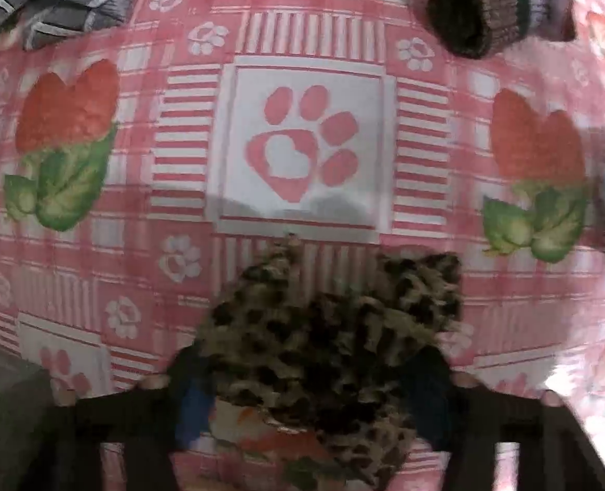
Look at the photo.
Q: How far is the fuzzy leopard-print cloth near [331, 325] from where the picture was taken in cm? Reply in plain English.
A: The distance from the camera to the fuzzy leopard-print cloth near [331, 325] is 10.8 centimetres.
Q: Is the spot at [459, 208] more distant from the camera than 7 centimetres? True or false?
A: True.
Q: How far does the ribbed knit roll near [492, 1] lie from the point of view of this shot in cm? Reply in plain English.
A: The distance from the camera to the ribbed knit roll near [492, 1] is 7.8 centimetres.
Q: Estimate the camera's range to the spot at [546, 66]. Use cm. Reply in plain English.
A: The scene depth at the spot at [546, 66] is 11.8 centimetres.
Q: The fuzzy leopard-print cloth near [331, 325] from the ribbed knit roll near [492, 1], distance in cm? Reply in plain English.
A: The estimated distance from the ribbed knit roll near [492, 1] to the fuzzy leopard-print cloth near [331, 325] is 13.8 centimetres.
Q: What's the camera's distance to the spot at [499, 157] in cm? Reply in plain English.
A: From the lens, the spot at [499, 157] is about 12.1 centimetres away.
